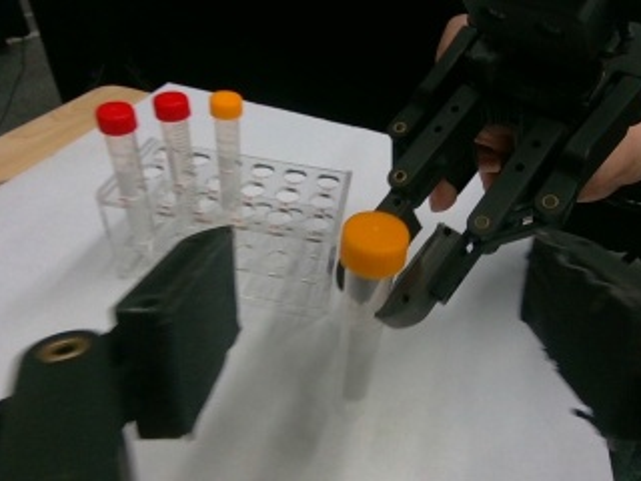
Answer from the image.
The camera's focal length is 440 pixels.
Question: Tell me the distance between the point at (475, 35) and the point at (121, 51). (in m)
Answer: 1.457

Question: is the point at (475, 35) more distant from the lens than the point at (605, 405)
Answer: yes

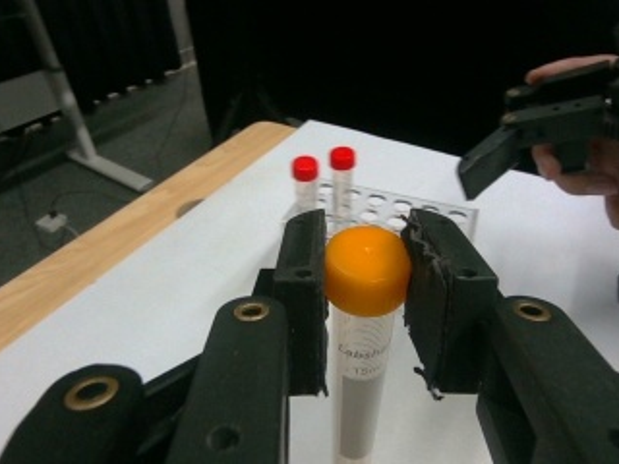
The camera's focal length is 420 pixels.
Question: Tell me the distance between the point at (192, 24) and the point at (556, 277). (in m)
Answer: 1.378

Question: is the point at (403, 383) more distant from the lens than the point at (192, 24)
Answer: no

